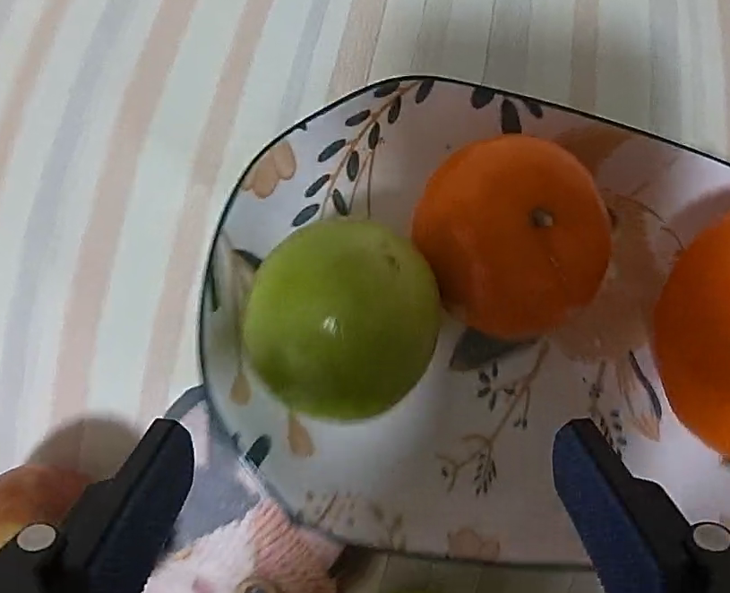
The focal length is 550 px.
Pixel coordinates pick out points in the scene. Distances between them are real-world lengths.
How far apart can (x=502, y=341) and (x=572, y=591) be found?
0.377 feet

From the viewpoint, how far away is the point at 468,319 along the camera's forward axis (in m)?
0.164

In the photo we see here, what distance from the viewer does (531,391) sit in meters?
0.194

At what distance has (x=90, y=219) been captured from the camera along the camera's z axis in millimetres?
199

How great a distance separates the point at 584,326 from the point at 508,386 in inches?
1.47

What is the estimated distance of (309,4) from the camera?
0.208m

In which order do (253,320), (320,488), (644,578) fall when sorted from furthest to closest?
1. (320,488)
2. (253,320)
3. (644,578)

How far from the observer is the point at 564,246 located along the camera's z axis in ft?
0.488

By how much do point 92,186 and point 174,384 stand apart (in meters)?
0.086

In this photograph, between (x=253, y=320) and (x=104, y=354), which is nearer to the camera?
(x=253, y=320)

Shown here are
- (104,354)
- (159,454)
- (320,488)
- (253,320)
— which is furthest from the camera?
(104,354)

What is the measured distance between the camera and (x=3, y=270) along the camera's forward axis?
0.196 meters

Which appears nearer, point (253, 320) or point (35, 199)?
point (253, 320)

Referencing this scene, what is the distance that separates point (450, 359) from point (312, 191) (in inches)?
3.00

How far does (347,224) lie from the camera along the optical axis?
0.474 ft

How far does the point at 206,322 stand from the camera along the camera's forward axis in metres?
0.169

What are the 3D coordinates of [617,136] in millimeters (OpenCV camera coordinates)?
(93, -58, 181)

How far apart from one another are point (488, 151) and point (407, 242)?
3.8 cm

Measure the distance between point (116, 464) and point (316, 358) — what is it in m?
0.114

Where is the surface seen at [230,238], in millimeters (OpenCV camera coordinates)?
(-43, -18, 173)

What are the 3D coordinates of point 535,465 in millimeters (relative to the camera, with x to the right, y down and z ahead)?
(63, 63, 191)

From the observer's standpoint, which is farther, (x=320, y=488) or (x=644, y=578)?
(x=320, y=488)

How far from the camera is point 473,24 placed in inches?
8.27
